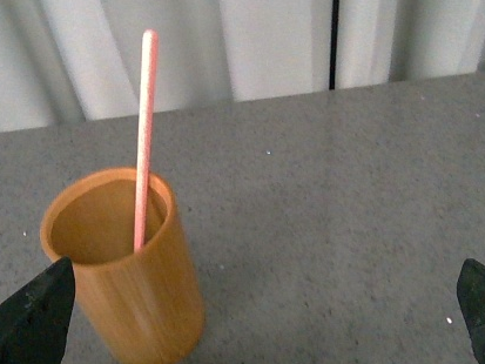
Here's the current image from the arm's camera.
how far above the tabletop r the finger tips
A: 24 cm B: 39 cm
A: 24 cm
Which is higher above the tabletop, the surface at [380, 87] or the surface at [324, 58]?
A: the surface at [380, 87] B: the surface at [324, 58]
B: the surface at [324, 58]
